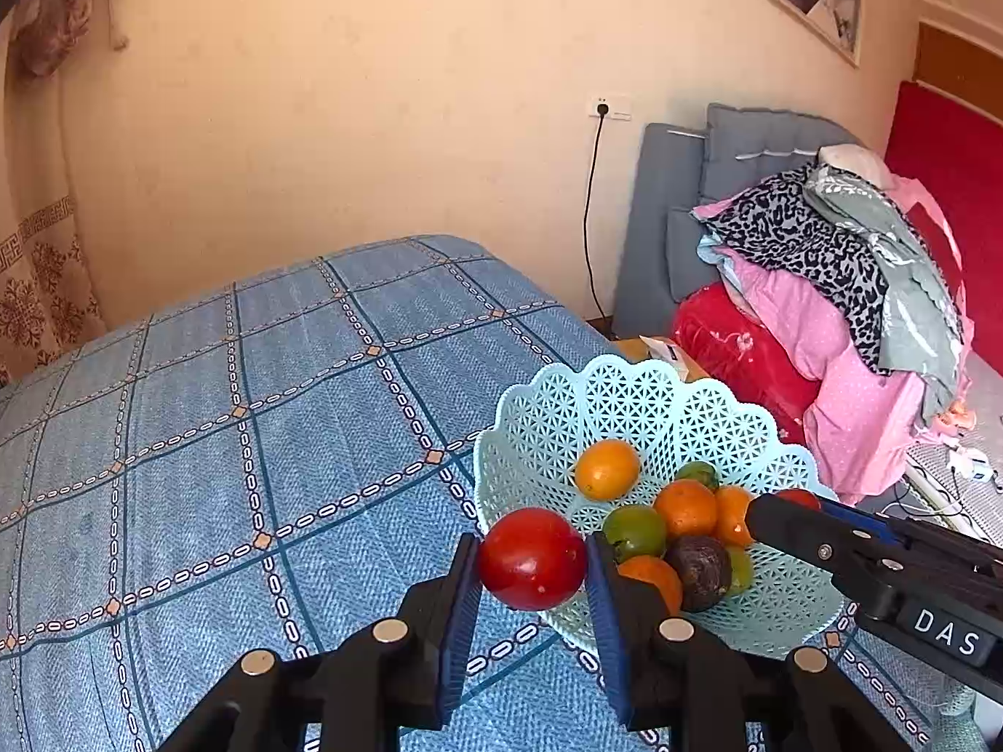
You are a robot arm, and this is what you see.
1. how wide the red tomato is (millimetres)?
roughly 29 mm
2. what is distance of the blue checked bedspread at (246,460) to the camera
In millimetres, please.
roughly 275 mm
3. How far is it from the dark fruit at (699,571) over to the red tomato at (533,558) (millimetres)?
roughly 133 mm
